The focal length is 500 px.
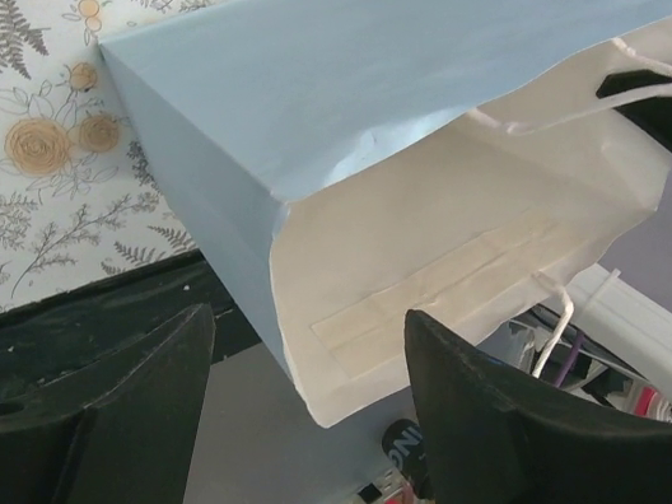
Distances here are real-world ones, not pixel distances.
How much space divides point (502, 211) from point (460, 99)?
0.160 metres

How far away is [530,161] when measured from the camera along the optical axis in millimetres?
309

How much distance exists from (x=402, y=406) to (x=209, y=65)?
638 mm

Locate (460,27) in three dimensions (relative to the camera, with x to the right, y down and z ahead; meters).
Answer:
(0.056, -0.101, 0.228)

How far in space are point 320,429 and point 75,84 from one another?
50.8cm

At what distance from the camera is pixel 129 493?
0.077 m

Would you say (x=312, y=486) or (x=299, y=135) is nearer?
(x=299, y=135)

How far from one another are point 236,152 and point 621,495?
147 mm

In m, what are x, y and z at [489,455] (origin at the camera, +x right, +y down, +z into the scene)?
(0.023, 0.030, 0.075)

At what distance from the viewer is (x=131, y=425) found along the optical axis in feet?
0.256

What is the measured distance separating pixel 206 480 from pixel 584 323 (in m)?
0.440

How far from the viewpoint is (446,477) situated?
98mm

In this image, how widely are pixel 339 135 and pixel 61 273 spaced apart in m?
0.304

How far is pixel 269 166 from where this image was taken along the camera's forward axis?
0.157m

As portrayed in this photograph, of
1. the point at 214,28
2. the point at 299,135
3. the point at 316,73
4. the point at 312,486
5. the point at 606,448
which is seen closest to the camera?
the point at 606,448

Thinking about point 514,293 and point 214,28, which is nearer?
point 514,293

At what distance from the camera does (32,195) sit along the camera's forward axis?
34.0cm

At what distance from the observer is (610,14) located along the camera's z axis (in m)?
0.211

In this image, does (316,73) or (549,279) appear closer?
(316,73)

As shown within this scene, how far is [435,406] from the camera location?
105 mm

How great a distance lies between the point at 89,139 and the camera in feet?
1.147

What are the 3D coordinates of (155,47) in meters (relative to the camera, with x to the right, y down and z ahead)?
(-0.110, -0.125, 0.299)

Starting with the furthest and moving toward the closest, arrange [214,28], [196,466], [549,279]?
1. [196,466]
2. [214,28]
3. [549,279]
